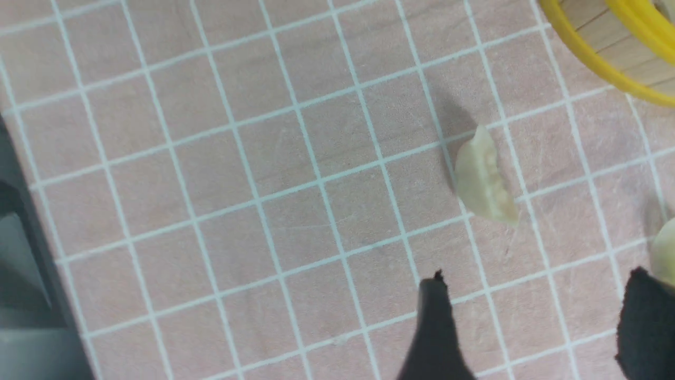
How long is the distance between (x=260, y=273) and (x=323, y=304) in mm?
44

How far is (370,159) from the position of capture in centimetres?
29.9

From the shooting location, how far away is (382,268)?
300 mm

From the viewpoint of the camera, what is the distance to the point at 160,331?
29.3cm

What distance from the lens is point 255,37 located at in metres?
0.295

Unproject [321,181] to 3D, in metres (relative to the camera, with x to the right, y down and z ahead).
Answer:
(-0.016, -0.011, 0.297)

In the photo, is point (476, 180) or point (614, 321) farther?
point (614, 321)

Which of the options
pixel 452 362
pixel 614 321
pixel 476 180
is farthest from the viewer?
pixel 614 321

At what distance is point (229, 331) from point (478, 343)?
15.6 cm

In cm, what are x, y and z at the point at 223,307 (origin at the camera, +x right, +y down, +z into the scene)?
(-7.6, 6.6, 29.4)

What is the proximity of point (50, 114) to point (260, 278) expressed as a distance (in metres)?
0.160

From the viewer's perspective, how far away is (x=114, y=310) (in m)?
0.291

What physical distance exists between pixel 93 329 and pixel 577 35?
337 mm

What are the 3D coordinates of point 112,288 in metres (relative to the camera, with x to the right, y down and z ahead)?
(-0.142, 0.054, 0.290)

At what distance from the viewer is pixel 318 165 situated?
0.974 feet

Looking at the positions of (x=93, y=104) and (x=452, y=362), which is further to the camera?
(x=93, y=104)

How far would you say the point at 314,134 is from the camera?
297 mm

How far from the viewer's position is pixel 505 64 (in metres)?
0.302

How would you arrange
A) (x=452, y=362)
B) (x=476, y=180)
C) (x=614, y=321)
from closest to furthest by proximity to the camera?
(x=452, y=362), (x=476, y=180), (x=614, y=321)

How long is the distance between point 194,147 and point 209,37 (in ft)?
0.223

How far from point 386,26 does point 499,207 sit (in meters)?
0.131

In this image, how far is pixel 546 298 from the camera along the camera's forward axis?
306mm
